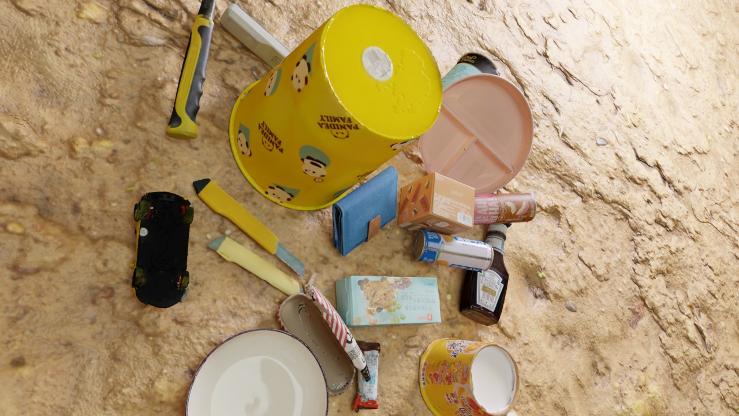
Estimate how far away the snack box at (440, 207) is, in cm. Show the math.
Opposite edges: (399, 204), (474, 204)
Physical size ≈ 13.1 cm
Size in pixels = 474 - 399 = 75 px
Focal length ≈ 530 px
Distance = focal length × physical size / size in pixels = 530 × 13.1 / 75 = 92.6 cm
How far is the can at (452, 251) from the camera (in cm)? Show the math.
Opposite edges: (412, 243), (492, 259)
Physical size ≈ 14.3 cm
Size in pixels = √((492 - 412)² + (259 - 243)²) = 82 px
Distance = focal length × physical size / size in pixels = 530 × 14.3 / 82 = 92.4 cm
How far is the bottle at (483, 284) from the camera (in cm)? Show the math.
Opposite edges: (500, 223), (477, 322)
Physical size ≈ 18.9 cm
Size in pixels = √((500 - 477)² + (322 - 223)²) = 102 px
Distance = focal length × physical size / size in pixels = 530 × 18.9 / 102 = 98.2 cm
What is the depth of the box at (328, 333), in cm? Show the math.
Opposite edges: (288, 296), (352, 383)
Physical size ≈ 15.4 cm
Size in pixels = √((352 - 288)² + (383 - 296)²) = 108 px
Distance = focal length × physical size / size in pixels = 530 × 15.4 / 108 = 75.6 cm
